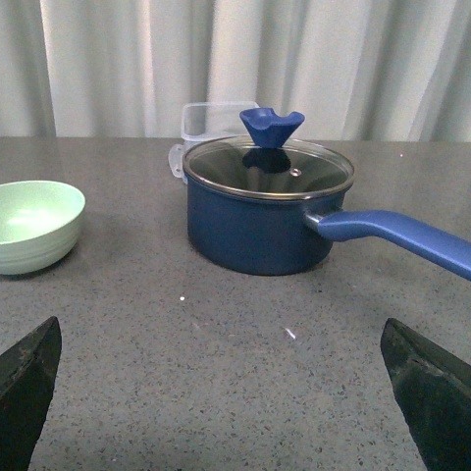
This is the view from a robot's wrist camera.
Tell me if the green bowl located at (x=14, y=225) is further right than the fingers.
no
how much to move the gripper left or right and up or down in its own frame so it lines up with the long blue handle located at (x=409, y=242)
The gripper should go 0.146 m to the right and 0.063 m down.
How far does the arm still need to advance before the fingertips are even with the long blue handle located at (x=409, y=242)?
Approx. 0.152 m.
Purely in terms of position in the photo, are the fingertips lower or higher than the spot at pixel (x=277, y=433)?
In the photo, the fingertips appear higher than the spot at pixel (x=277, y=433).
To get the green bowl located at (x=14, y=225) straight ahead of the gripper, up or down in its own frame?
In the end effector's frame, the vertical direction toward the green bowl located at (x=14, y=225) is down.
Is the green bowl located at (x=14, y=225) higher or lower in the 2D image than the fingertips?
In the 2D image, the green bowl located at (x=14, y=225) appears higher than the fingertips.
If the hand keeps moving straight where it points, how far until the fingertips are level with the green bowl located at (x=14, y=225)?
Roughly 0.309 m.
